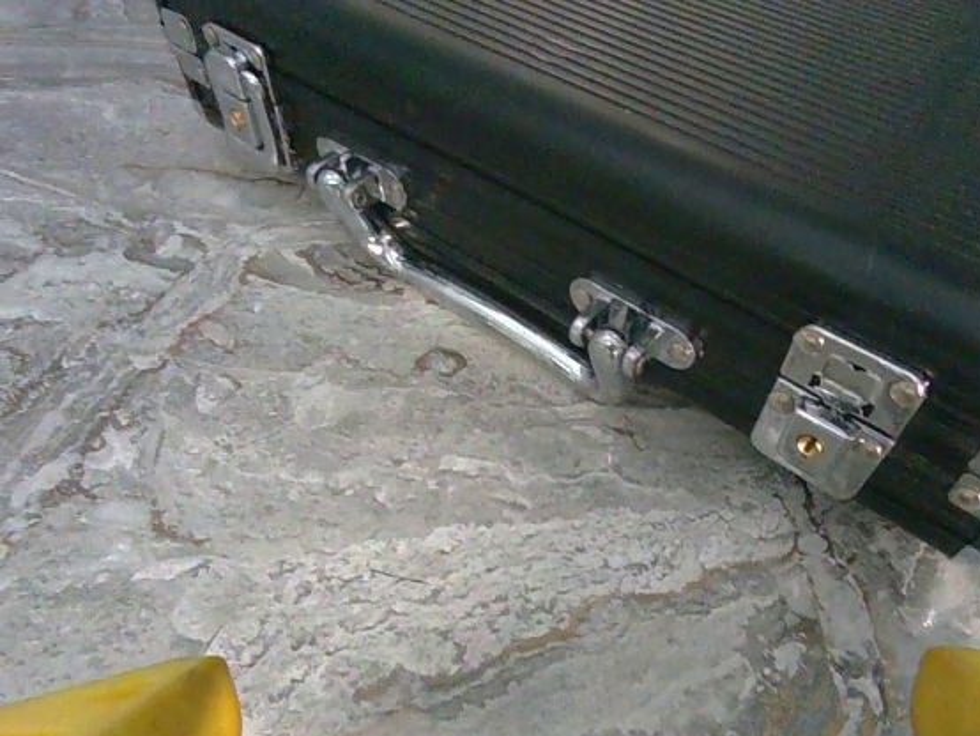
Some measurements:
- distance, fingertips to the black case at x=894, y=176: 5 in
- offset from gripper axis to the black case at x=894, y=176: 3 in right, 2 in up
